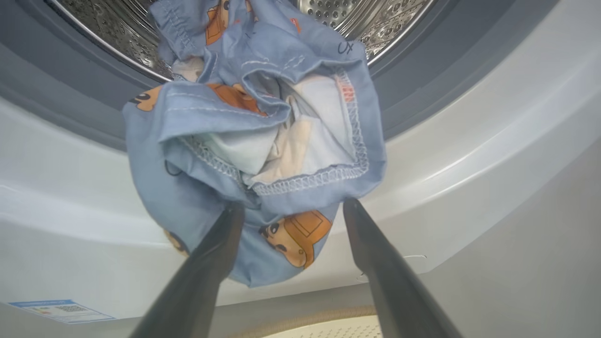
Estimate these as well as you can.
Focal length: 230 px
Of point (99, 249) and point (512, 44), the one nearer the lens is point (512, 44).
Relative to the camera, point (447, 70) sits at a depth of 16.8 cm.
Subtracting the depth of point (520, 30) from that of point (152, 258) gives 6.7 cm.
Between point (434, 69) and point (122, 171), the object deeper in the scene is point (434, 69).
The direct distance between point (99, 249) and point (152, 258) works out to 4.0 cm.
